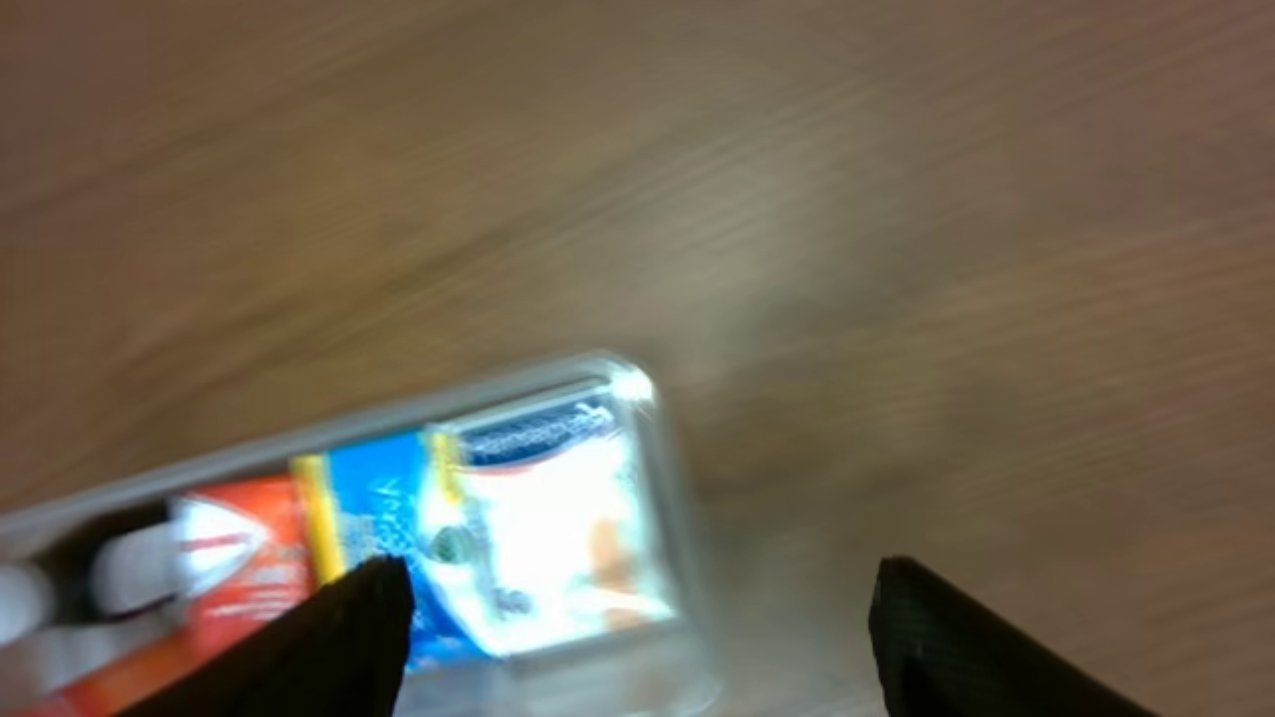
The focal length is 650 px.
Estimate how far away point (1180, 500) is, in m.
0.29
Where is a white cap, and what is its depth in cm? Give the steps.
Location: (134, 566)
Edges: (123, 535), (146, 605)
Size in the image = sqrt((146 - 123)^2 + (605 - 535)^2) = 74 px
True size ≈ 3.5 cm
Depth = focal length * true size / size in the image = 650 * 3.5 / 74 = 30.7 cm
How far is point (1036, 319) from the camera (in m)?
0.29
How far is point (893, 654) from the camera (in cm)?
8.6
